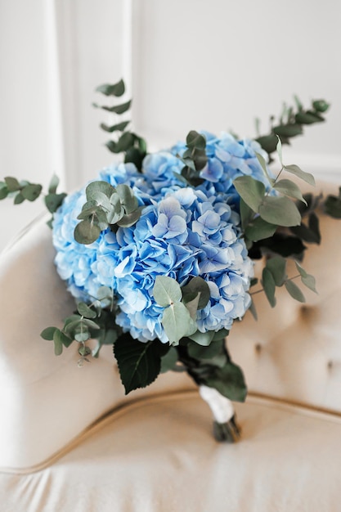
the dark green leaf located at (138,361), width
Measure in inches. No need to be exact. 2 inches
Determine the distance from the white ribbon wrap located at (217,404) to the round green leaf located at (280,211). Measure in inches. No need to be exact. 14 inches
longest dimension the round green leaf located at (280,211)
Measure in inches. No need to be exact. 2 inches
